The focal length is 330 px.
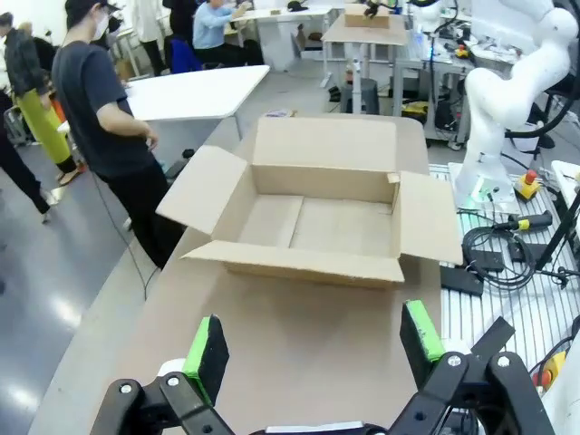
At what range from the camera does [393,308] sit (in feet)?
1.919

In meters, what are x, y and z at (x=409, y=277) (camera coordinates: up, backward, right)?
(-0.113, -0.627, 0.243)

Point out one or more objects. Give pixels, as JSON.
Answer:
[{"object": "carton", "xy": [308, 265]}]

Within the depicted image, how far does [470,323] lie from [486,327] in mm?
43

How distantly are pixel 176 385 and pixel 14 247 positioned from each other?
311.4 cm

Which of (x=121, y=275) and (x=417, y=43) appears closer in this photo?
(x=121, y=275)

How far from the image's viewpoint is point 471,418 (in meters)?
0.490

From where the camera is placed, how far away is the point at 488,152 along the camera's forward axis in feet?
2.711

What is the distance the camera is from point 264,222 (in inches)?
30.52

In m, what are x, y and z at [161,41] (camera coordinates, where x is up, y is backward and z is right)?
(2.729, -4.184, -1.919)

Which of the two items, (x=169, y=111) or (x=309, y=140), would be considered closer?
(x=309, y=140)

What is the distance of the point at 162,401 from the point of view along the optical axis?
3.83 inches

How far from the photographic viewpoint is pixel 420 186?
2.157 ft

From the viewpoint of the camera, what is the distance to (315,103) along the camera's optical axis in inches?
125.29

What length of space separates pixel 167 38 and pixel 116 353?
3225 millimetres

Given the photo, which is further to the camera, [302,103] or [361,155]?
[302,103]

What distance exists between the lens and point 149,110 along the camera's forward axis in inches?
55.74

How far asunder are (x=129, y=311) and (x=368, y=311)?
1536 millimetres
